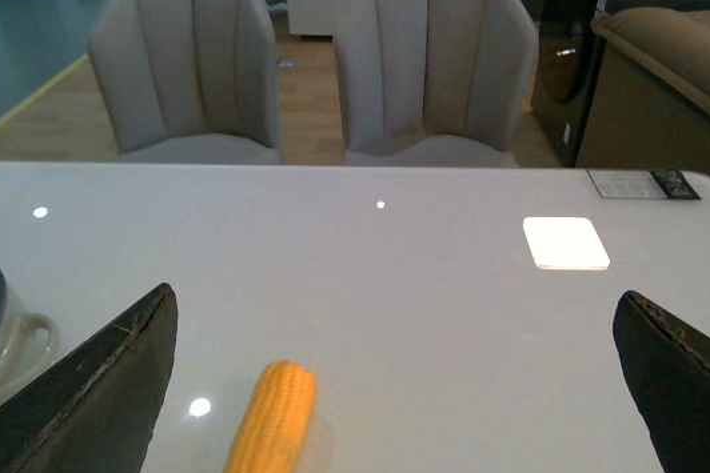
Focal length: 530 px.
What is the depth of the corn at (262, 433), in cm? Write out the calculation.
Physical span ≈ 4.8 cm
Edges: (240, 426), (301, 446)
Span in pixels = √((301 − 240)² + (446 − 426)²) = 64 px
Depth = focal length × physical span ÷ span in pixels = 530 × 4.8 ÷ 64 = 39.8 cm
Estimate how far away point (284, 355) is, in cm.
50.8
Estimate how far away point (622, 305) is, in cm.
9.9
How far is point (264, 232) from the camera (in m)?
0.68
